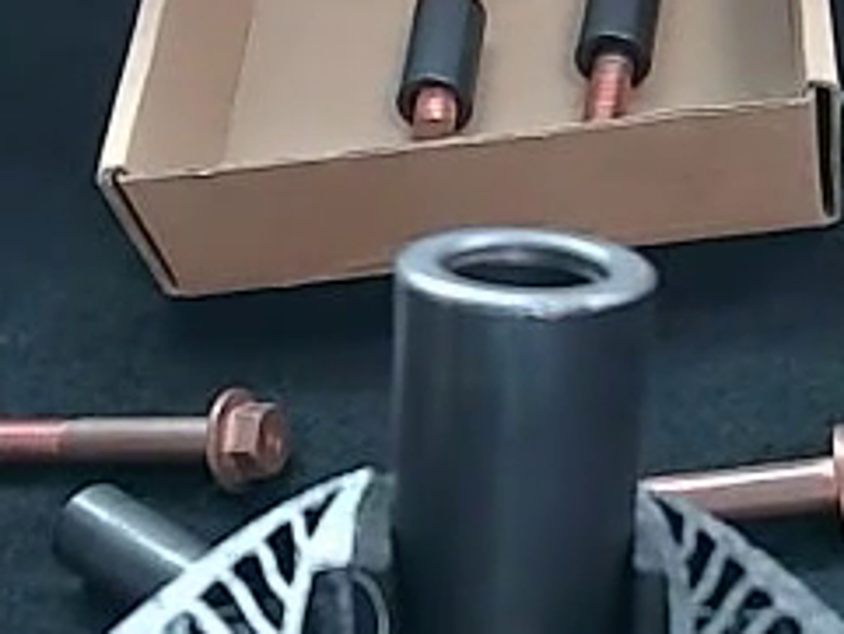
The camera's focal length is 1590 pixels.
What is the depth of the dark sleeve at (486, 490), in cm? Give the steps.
Physical span ≈ 1.9 cm
Edges: (397, 490), (635, 490)
Apparent span = 635 - 397 = 238 px
Depth = focal length * physical span / apparent span = 1590 * 1.9 / 238 = 12.7 cm
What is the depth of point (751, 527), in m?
0.30
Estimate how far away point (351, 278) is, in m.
0.35
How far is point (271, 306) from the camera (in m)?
0.36
